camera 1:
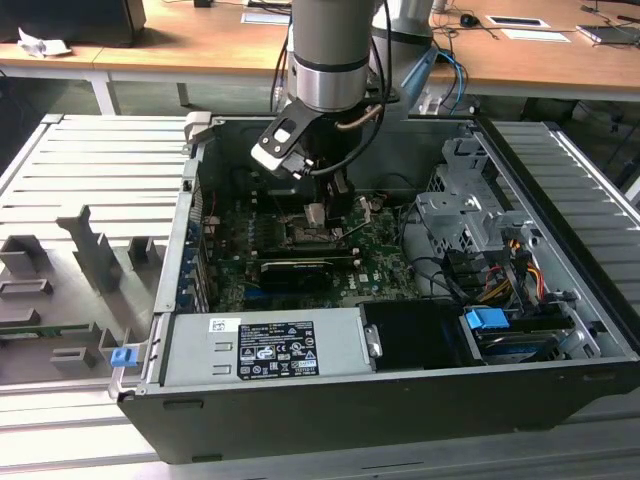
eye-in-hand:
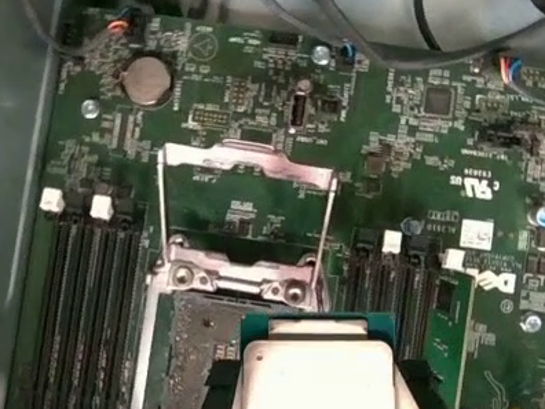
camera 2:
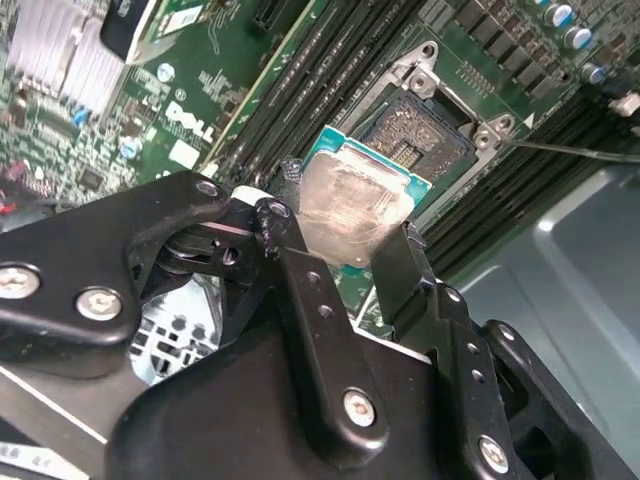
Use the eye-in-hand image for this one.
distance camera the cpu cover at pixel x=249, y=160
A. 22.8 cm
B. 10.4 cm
A
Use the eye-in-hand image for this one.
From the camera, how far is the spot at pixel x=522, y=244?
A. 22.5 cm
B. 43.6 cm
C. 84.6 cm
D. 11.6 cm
A
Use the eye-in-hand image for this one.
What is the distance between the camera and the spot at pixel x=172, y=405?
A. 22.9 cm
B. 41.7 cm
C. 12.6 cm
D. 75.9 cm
A
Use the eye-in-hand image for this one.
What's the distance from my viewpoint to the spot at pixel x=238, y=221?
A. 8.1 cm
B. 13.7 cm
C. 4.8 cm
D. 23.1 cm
D
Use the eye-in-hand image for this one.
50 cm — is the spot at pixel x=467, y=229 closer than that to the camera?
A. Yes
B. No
A
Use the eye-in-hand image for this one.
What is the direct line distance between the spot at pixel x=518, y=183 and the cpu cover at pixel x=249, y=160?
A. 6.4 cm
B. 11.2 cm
B
